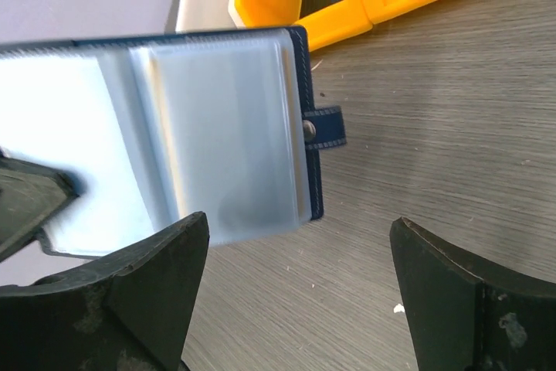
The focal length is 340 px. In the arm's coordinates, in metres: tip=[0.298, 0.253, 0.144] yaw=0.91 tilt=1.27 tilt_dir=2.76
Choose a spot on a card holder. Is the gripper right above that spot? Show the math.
Card holder: pixel (266, 202)
Going straight down, the gripper lands at: (418, 247)
Gap right in the image ≈ -0.025 m
Gap up in the image ≈ 0.014 m
Image right, in the arm's axes = (cos(yaw), sin(yaw)) = (cos(0.91), sin(0.91)) = (0.614, 0.790)
Image up, in the arm's axes = (-sin(yaw), cos(yaw)) = (-0.790, 0.614)
Move = gap right × image right + gap up × image up = -0.025 × (0.614, 0.790) + 0.014 × (-0.790, 0.614) = (-0.026, -0.011) m
New position = tip + move = (0.298, 0.253) + (-0.026, -0.011) = (0.272, 0.242) m
Distance to move = √((-0.026)² + (-0.011)²) = 0.028 m
Lined up (within 0.02 m)? 0.028 ≥ 0.02, so no
